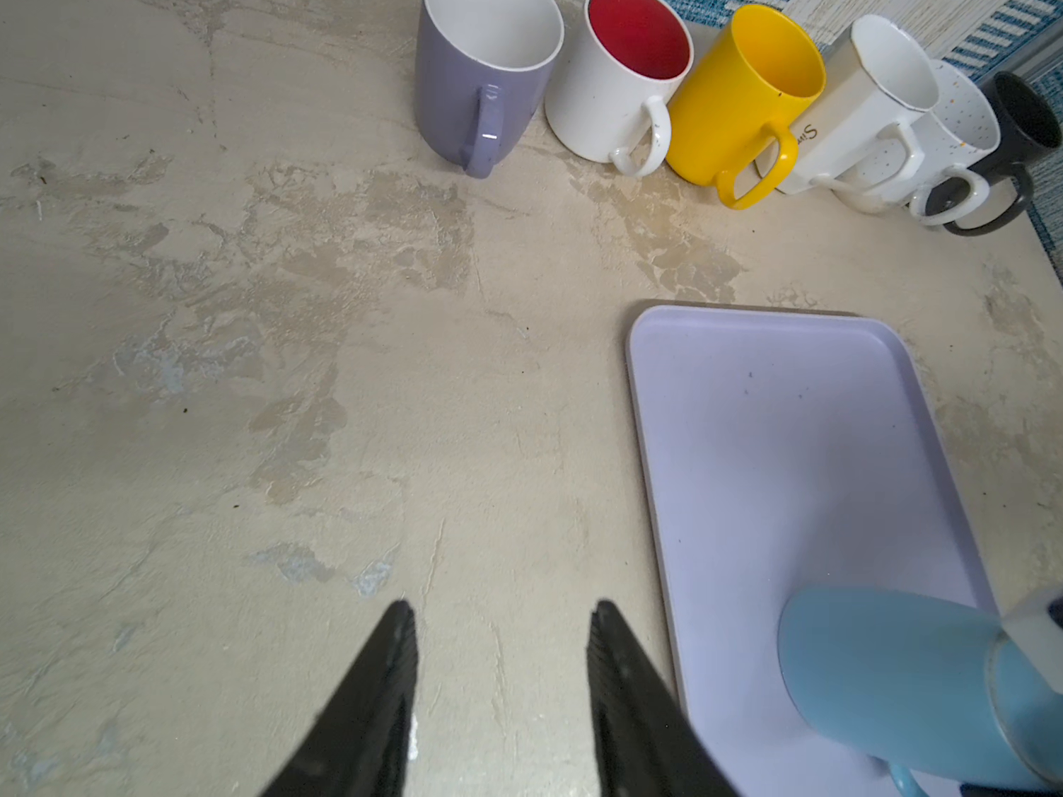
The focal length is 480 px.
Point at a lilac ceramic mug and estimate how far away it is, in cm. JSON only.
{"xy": [489, 35], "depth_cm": 33.2}
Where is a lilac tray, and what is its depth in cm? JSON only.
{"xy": [796, 471], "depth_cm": 34.3}
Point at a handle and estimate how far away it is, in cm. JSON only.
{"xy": [655, 105], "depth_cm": 32.1}
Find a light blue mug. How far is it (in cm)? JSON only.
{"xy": [909, 677], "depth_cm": 23.5}
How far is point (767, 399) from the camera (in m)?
0.355
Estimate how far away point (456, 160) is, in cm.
34.2
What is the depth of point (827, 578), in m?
0.322
